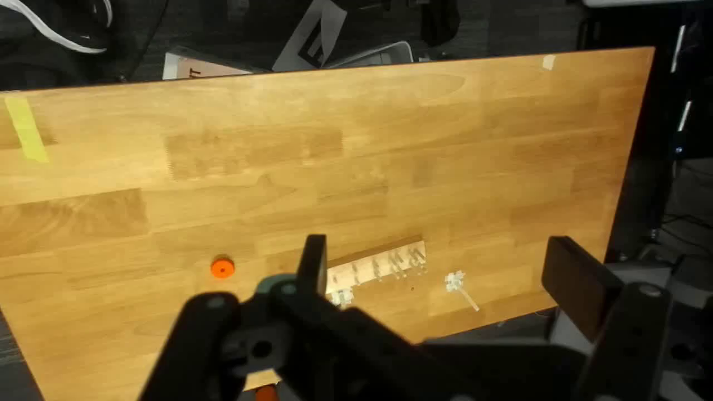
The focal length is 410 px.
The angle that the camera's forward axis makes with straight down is 28 degrees.
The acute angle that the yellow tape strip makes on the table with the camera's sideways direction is 88 degrees.
